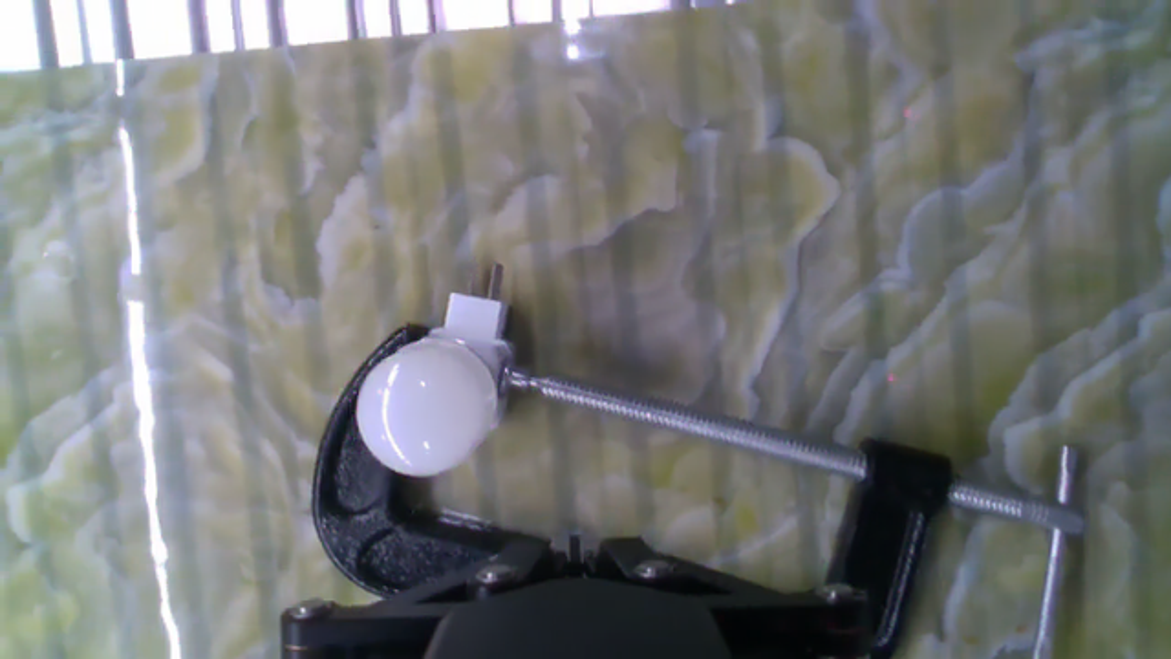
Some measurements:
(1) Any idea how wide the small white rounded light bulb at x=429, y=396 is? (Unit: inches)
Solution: Something like 2.2 inches.
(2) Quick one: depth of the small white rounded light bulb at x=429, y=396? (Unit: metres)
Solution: 0.316 metres or so.
